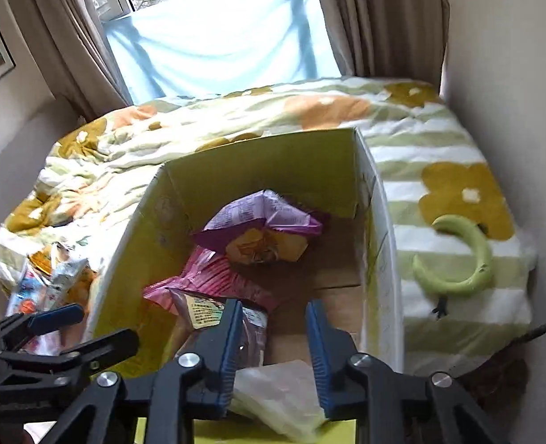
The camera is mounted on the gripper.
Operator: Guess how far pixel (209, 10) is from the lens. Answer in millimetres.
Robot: 1101
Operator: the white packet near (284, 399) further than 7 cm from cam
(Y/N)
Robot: Y
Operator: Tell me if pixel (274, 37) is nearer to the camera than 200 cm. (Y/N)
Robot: Y
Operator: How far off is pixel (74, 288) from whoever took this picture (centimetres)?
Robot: 31.1
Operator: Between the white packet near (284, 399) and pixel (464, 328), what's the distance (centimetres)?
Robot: 43.1
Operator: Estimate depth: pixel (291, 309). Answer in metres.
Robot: 0.282
